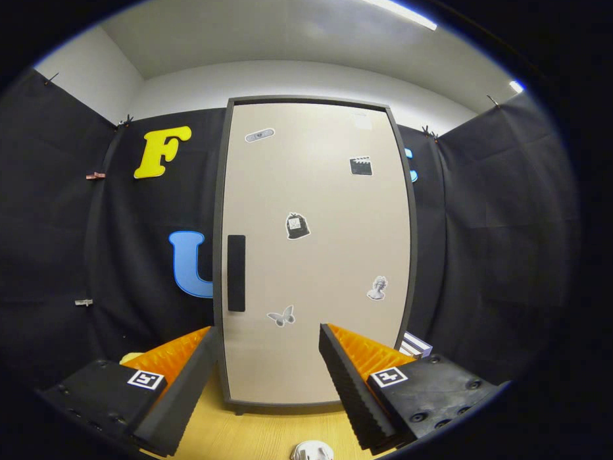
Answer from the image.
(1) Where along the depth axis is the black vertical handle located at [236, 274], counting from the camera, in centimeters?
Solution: Roughly 33.5 centimeters from the viewpoint.
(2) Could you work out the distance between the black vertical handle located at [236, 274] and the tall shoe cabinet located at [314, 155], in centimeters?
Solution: 28.2 centimeters
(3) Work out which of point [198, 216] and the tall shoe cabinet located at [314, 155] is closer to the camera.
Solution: It's the tall shoe cabinet located at [314, 155].
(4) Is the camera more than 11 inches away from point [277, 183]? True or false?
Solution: True.
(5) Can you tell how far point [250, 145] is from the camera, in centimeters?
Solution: I'd estimate 37.6 centimeters.
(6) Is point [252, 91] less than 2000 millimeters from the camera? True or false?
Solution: True.
